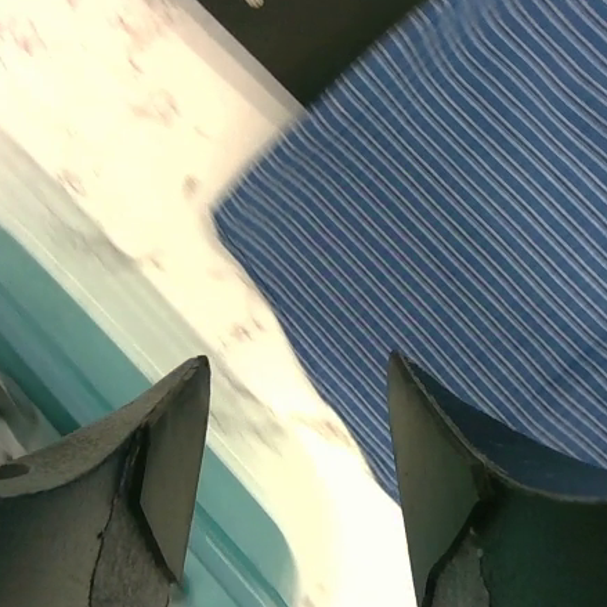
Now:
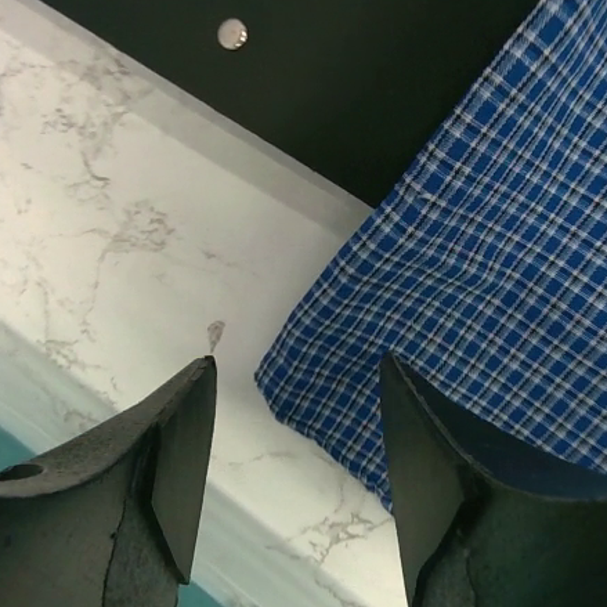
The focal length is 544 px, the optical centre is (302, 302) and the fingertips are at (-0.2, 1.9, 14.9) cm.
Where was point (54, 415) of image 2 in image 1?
[51, 230]
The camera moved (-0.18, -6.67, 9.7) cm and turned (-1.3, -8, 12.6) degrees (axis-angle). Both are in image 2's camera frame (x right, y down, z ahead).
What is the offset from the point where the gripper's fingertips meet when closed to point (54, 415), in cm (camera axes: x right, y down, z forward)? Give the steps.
In image 1: (51, 230)
Lens distortion: small
With the camera's turn undone = (51, 230) rotated by (1.3, 8, -12.6) degrees = (127, 267)
Disparity in y = 267 - 415 = -148 px
Pixels from centre = 267 - 302 = -35 px
Depth = (focal length × move down - pixels from centre × move ahead) / disparity = (544 × (-6.67) - (-35) × 9.7) / (-148) = (-3628.48 - (-339.5)) / (-148) = -3288.98 / (-148) = 22.2 cm
Right of the camera = (x - centre x) × depth / focal length = (54 - 302) × 22.2 / 544 = -10.1 cm
Down from the camera = (y - centre y) × depth / focal length = (415 - 302) × 22.2 / 544 = 4.6 cm
Offset = (right, down, depth) - fingertips = (-10.1, 4.6, 22.2) - (-0.2, 1.9, 14.9) = (-9.9, 2.7, 7.3) cm
Between the fingers? no
